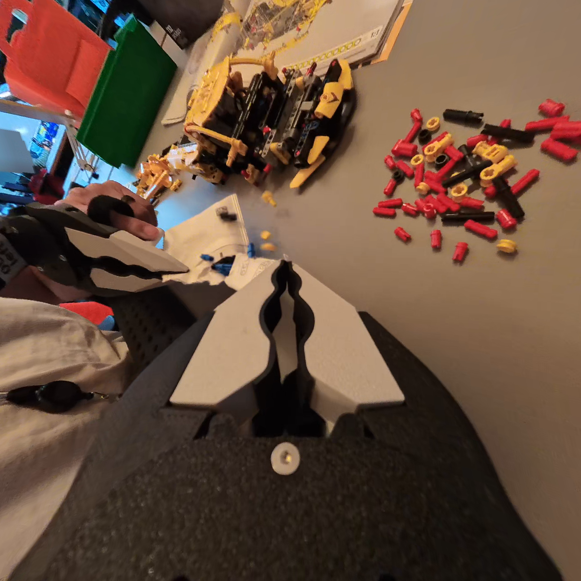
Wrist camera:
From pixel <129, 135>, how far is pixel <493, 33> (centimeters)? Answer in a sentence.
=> Taking depth into account, pixel <129, 135> and pixel <493, 33> are 69cm apart.
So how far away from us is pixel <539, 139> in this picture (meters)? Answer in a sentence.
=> The distance from the camera to pixel <539, 139> is 0.13m.
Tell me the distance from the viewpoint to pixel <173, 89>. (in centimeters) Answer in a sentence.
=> The z-distance from the camera to pixel <173, 89> is 56cm.
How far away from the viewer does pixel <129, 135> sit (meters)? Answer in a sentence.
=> In camera coordinates, pixel <129, 135> has a depth of 0.57m.
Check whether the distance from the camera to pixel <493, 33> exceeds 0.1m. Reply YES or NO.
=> YES
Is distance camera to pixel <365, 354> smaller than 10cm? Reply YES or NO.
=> YES
